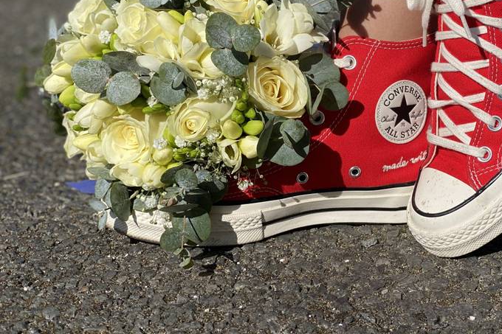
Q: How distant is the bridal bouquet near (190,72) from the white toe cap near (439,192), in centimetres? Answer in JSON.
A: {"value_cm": 20.6}
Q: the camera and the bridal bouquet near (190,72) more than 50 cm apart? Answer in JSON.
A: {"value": true}
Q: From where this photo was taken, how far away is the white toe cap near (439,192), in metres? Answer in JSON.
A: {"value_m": 0.804}
